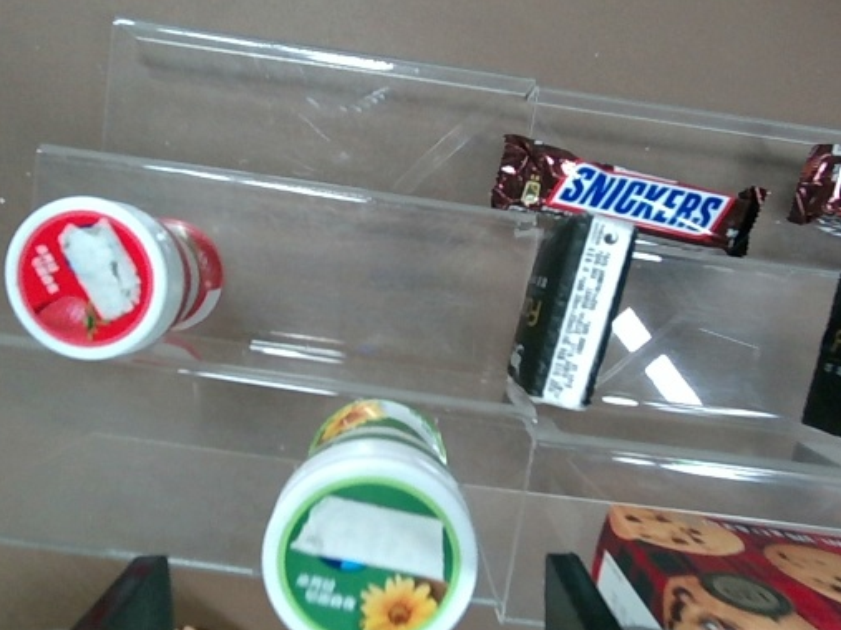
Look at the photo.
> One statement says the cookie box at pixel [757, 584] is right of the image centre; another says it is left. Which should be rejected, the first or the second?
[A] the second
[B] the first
[A]
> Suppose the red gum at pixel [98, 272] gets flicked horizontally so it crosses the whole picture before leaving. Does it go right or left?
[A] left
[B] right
[B]
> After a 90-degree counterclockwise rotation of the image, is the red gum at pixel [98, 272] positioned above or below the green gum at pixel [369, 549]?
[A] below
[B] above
[A]
